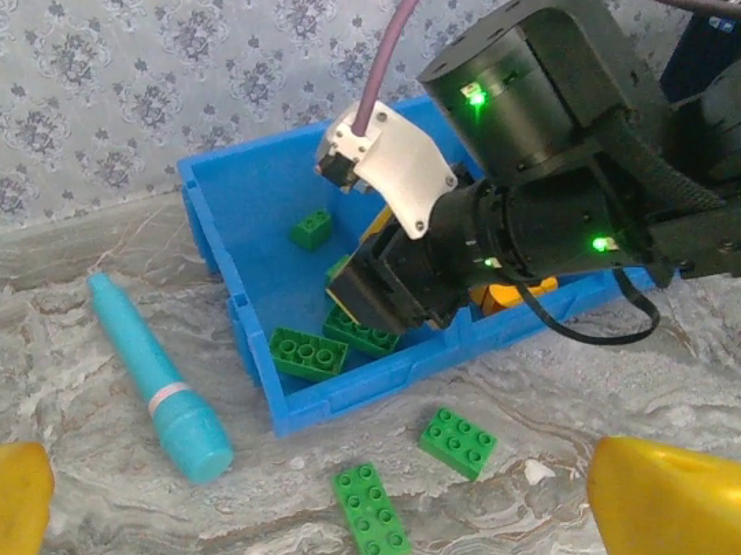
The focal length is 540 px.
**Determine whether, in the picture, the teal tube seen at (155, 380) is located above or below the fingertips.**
In the picture, the teal tube seen at (155, 380) is above the fingertips.

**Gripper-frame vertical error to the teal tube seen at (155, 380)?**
Shift 187 mm down.

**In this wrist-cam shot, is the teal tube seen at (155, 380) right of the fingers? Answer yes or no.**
No

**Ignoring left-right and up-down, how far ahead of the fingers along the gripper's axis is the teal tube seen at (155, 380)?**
Something like 269 mm.

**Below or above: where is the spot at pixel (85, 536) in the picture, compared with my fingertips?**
The spot at pixel (85, 536) appears below the fingertips in the picture.

